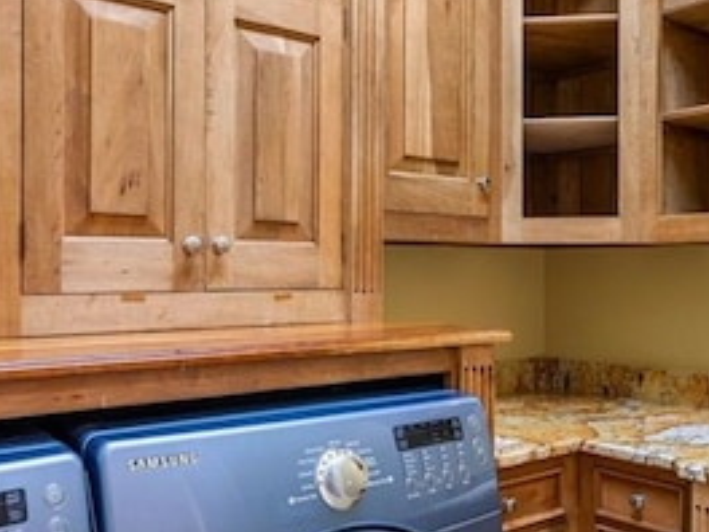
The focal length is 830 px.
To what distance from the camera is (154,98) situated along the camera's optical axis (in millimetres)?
1460

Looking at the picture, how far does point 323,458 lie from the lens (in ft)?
3.84

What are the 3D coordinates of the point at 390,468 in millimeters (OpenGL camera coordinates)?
(53, -306, -1241)

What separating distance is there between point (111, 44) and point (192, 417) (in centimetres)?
65

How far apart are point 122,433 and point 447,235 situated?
3.90ft

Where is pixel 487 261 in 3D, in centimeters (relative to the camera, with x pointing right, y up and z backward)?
(42, 1, -263)

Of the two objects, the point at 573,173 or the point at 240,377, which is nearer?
the point at 240,377

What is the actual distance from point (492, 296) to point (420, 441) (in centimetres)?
140

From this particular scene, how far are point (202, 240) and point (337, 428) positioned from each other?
0.48 meters

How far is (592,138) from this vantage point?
230 cm

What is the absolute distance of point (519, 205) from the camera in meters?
2.22

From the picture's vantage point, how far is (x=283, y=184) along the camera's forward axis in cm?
164

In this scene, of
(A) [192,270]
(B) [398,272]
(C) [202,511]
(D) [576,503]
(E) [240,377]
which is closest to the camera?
(C) [202,511]

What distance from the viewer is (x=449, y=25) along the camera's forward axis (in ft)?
6.84

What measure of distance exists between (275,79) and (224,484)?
856 millimetres

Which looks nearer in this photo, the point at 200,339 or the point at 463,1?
the point at 200,339

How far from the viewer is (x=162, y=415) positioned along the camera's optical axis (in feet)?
4.00

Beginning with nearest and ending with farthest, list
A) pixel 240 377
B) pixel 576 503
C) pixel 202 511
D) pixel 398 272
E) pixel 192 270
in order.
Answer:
pixel 202 511, pixel 240 377, pixel 192 270, pixel 576 503, pixel 398 272

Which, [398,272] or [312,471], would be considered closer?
[312,471]

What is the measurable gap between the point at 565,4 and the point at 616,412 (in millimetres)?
1213

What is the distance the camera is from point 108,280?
1.39m

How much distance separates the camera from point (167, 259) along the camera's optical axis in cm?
147

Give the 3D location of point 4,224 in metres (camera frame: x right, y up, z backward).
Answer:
(-0.55, 0.06, -1.28)
